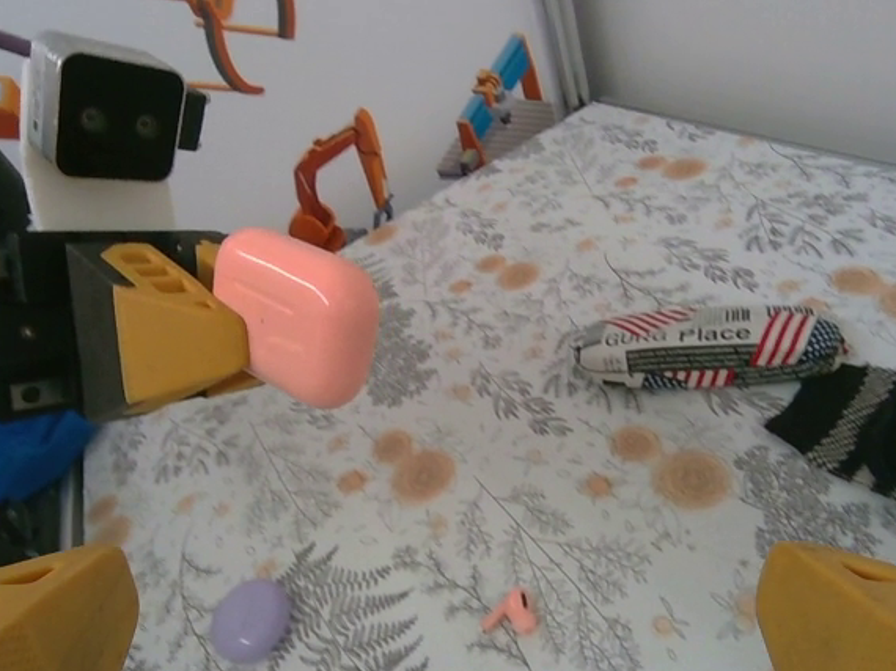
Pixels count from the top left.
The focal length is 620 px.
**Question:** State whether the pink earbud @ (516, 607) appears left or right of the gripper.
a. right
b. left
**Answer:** a

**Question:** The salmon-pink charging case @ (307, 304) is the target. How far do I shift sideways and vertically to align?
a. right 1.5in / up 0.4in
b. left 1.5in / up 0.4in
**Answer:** b

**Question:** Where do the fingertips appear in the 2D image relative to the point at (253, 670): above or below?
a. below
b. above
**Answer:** b

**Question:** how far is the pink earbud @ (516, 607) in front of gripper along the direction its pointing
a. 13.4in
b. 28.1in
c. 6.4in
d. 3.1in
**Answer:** c

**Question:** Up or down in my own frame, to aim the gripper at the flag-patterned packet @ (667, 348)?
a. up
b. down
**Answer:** b

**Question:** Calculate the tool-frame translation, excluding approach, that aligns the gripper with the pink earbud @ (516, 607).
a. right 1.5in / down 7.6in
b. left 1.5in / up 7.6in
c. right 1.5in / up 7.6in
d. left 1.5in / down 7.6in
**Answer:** a

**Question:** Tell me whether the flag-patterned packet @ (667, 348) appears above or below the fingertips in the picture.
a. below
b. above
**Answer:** b

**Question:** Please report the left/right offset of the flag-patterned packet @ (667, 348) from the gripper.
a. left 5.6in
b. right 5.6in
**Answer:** b

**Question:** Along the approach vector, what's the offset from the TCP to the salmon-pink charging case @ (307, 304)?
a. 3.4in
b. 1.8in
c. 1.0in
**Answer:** a

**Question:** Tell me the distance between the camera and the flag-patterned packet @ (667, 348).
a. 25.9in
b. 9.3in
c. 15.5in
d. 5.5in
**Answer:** c

